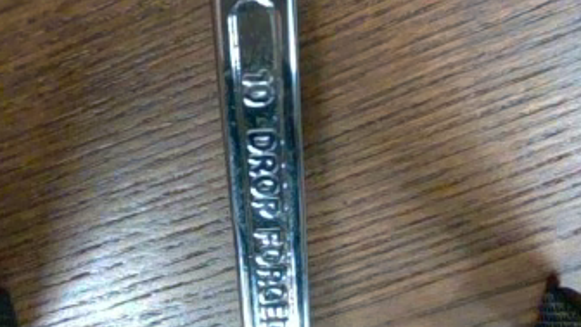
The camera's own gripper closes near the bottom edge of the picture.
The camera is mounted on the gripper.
**Work out how far the gripper fingertips are from the slim steel wrench at column 251, row 28. Tell me briefly.**
2.0in away.

